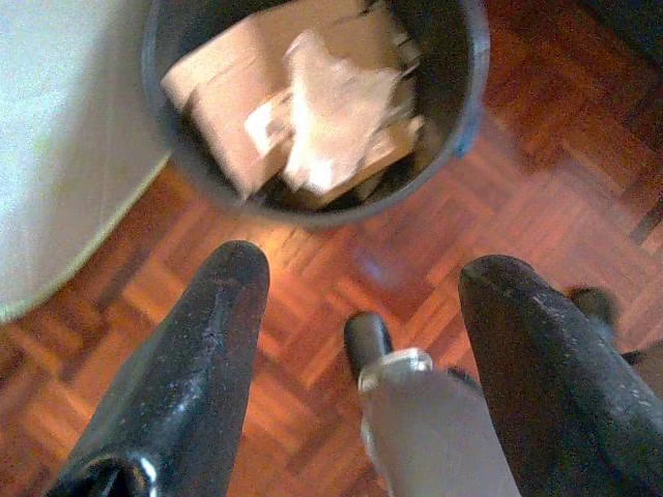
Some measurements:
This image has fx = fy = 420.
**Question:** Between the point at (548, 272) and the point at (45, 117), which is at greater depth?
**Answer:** The point at (548, 272).

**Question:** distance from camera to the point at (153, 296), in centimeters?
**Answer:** 64.4cm.

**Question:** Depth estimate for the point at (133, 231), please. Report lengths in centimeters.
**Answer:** 64.6cm.

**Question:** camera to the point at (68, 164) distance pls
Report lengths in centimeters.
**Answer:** 47.5cm.

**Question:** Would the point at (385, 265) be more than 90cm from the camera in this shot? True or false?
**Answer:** False.

